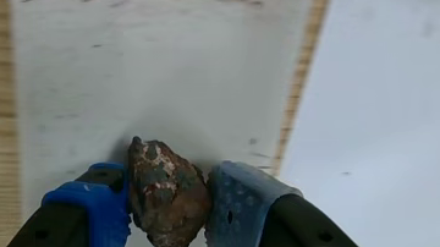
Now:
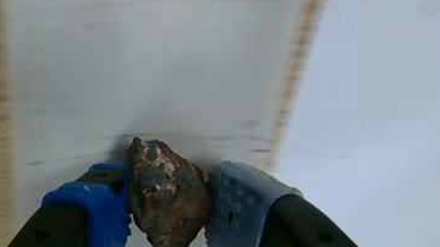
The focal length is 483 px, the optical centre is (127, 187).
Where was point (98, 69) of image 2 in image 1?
[105, 87]
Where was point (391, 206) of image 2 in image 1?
[393, 222]
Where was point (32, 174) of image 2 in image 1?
[40, 188]
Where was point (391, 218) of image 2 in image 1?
[394, 234]
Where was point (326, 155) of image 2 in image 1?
[329, 172]
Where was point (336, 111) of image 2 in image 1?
[338, 129]
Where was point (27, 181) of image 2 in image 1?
[35, 195]
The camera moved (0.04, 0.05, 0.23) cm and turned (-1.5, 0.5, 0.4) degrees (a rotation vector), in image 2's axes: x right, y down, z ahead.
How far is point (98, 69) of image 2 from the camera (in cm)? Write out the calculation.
Same point in image 1: (105, 87)
Lens distortion: small
Without the rotation = (105, 87) rotated by (1.5, -0.5, -0.4) degrees = (100, 74)
Parallax in y = 74 − 69 = 5 px, too small to triangulate
Estimated depth ≈ 10.0 cm
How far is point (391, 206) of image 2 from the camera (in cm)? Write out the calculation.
Same point in image 1: (393, 222)
Lens distortion: small
Without the rotation = (393, 222) rotated by (1.5, -0.5, -0.4) degrees = (387, 207)
Parallax in x = 387 − 391 = -4 px, too small to triangulate
Estimated depth ≈ 13.7 cm
